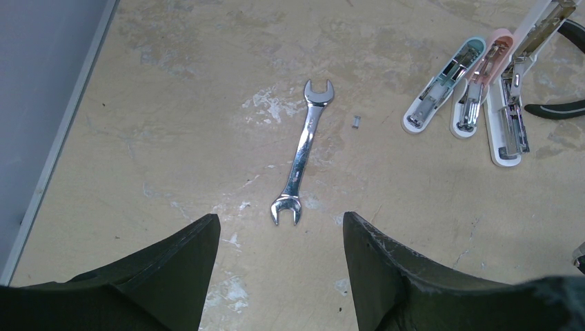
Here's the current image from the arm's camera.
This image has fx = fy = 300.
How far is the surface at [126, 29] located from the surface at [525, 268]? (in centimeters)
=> 53.2
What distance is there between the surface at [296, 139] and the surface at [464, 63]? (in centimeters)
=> 19.2
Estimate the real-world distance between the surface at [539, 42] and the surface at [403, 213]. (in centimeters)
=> 21.2
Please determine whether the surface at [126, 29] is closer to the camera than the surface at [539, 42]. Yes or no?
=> no
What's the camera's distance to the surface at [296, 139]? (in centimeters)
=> 33.6
